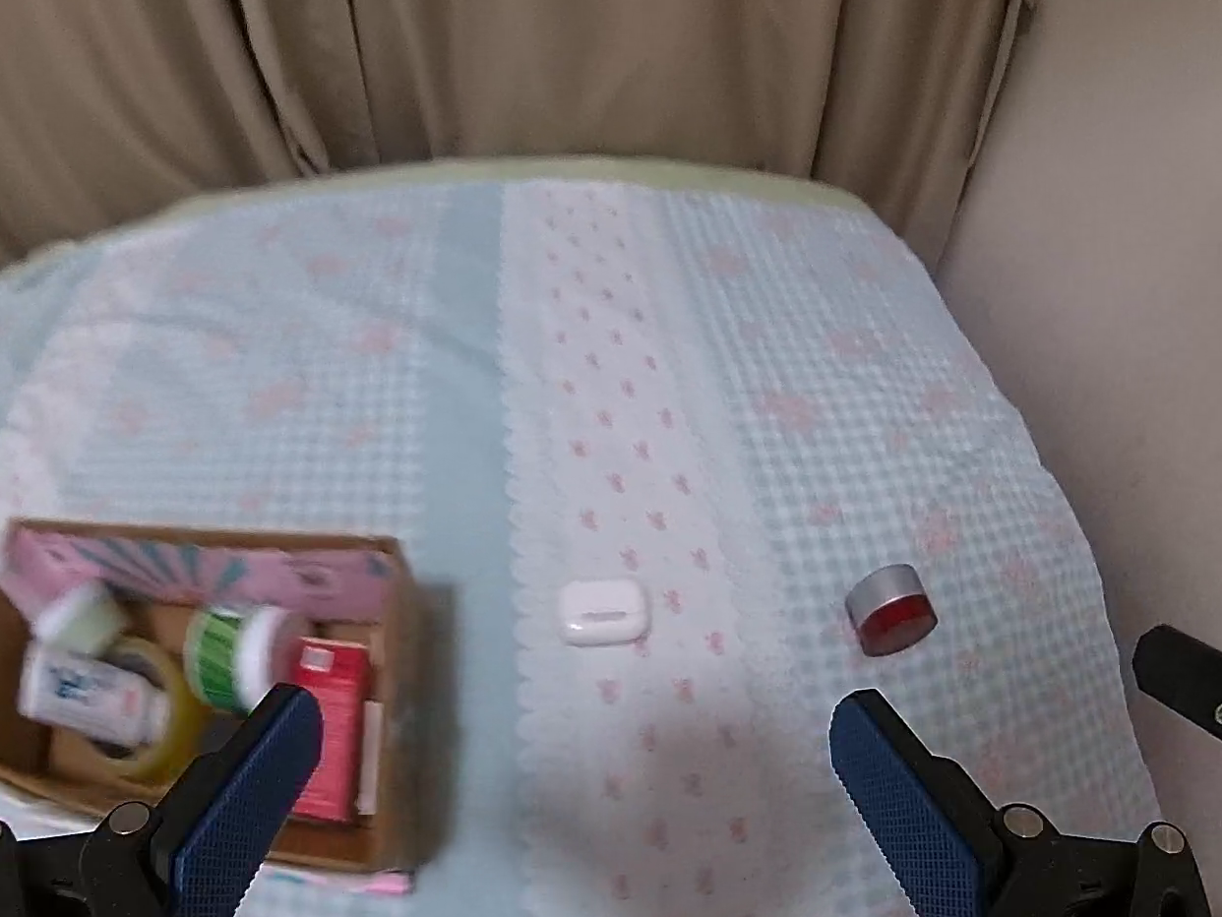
Would someone who claims the silver lid near (883, 590) lies right of the image centre be mistaken?
(A) yes
(B) no
(B)
Hooking the silver lid near (883, 590) and towing it leftward across the picture would take it which way, toward the centre or away from the centre?
(A) toward the centre
(B) away from the centre
(A)
Which side of the frame should the arm head for if it wants to touch the cardboard box near (396, 702): left or right?
(A) right
(B) left
(B)
